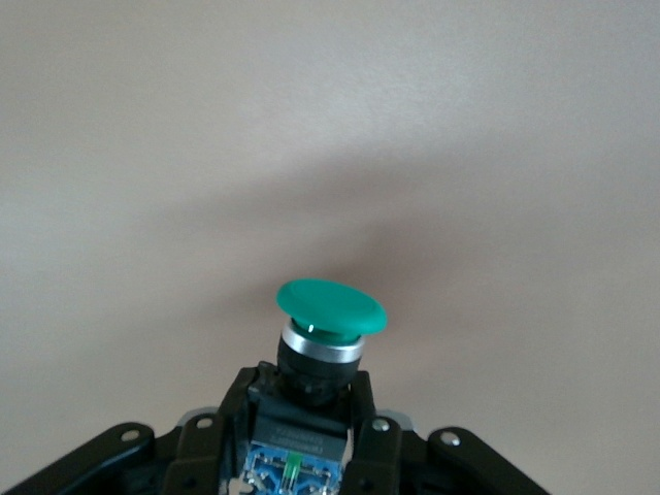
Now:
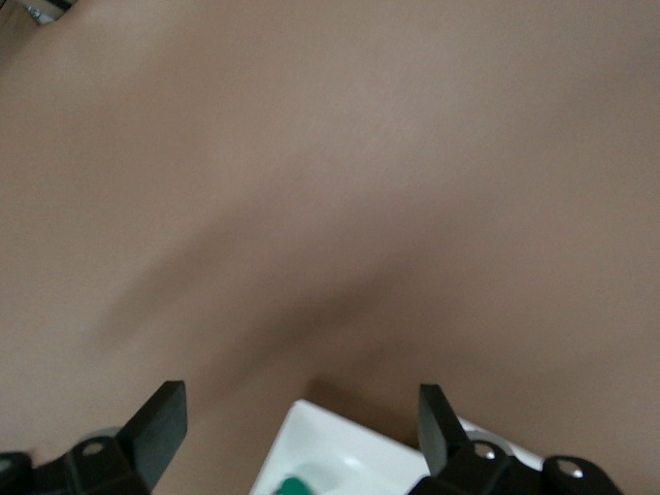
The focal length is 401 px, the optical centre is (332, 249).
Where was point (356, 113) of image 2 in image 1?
[178, 224]
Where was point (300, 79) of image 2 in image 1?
[119, 158]
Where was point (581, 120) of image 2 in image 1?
[431, 326]
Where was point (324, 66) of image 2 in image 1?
[153, 153]
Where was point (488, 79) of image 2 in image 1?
[344, 245]
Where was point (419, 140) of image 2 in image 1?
[244, 282]
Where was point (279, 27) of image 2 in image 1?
[108, 81]
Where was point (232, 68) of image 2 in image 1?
[33, 108]
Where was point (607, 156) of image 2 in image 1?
[446, 372]
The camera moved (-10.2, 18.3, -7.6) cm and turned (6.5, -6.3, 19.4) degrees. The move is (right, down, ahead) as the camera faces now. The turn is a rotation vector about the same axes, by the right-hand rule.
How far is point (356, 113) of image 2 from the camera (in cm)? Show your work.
Match in image 1: (178, 224)
Lens distortion: small
With the camera's turn undone = (178, 224) rotated by (-6.5, 6.3, -19.4) degrees = (233, 313)
Parallax in y = 313 − 113 = 200 px
Pixels from centre = 313 − 249 = 64 px
Depth = (focal length × move down − pixels from centre × move ahead) ÷ parallax = (401 × 18.3 − 64 × (-7.6)) ÷ 200 = (7338.3 − (-486.4)) ÷ 200 = 7824.7 ÷ 200 = 39.1 cm
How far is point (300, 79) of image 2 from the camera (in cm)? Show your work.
Match in image 1: (119, 158)
Lens distortion: small
With the camera's turn undone = (119, 158) rotated by (-6.5, 6.3, -19.4) degrees = (164, 271)
Parallax in y = 271 − 79 = 192 px
Pixels from centre = 271 − 249 = 22 px
Depth = (focal length × move down − pixels from centre × move ahead) ÷ parallax = (401 × 18.3 − 22 × (-7.6)) ÷ 192 = (7338.3 − (-167.2)) ÷ 192 = 7505.5 ÷ 192 = 39.1 cm
